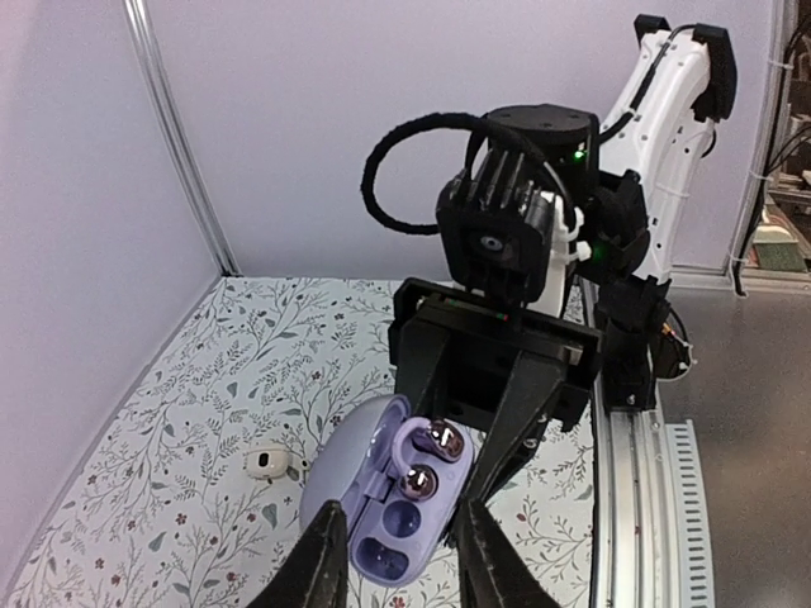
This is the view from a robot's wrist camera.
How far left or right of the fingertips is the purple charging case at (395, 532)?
left by 0.002 m
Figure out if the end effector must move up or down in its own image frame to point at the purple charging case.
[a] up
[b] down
[b]
